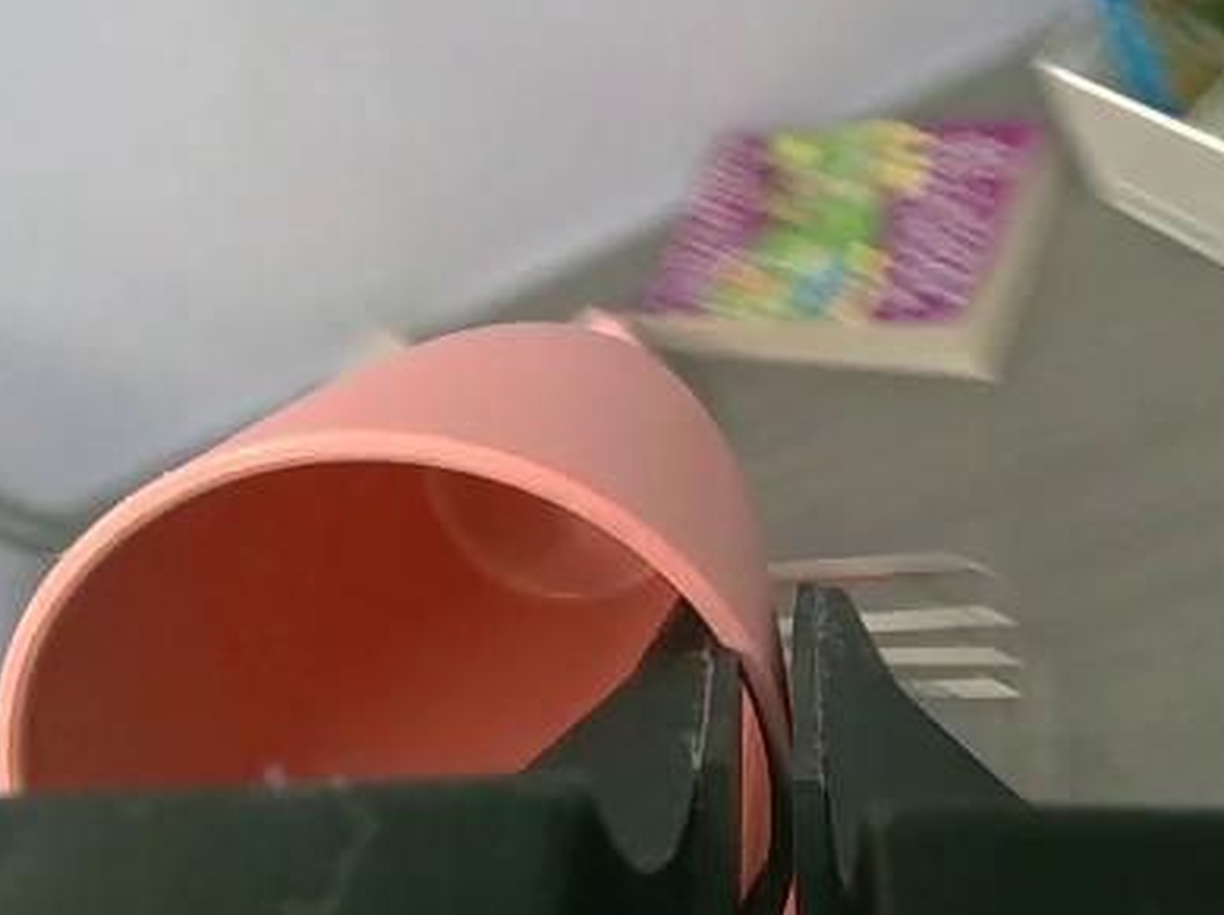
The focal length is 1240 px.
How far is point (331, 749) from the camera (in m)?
0.157
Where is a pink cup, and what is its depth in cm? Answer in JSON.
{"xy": [420, 567], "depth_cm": 18.1}
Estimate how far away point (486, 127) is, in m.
0.677
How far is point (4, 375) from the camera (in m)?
0.805
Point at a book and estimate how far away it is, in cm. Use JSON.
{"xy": [873, 243], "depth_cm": 59.0}
